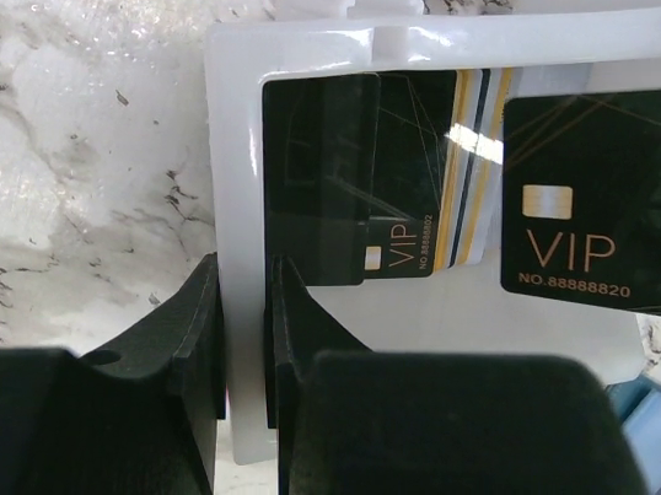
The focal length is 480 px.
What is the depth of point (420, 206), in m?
0.188
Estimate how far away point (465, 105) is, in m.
0.178
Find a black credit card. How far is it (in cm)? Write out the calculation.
Position in the image: (582, 154)
Edges: (581, 95), (581, 302)
Apparent size = 302 - 95 = 207 px
Actual size ≈ 5.3 cm
Depth = focal length · actual size / apparent size = 480 · 5.3 / 207 = 12.3 cm
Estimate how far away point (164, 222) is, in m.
0.191
